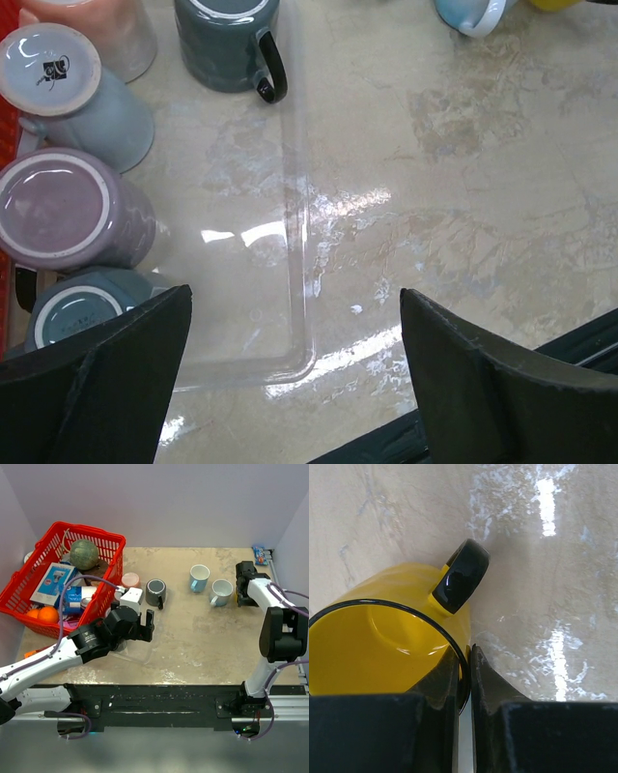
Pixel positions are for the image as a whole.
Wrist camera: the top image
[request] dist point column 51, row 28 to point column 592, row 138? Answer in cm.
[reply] 53.9 centimetres
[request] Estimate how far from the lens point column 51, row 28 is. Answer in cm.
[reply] 25.0 centimetres
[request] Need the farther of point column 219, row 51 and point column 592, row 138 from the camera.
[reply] point column 592, row 138
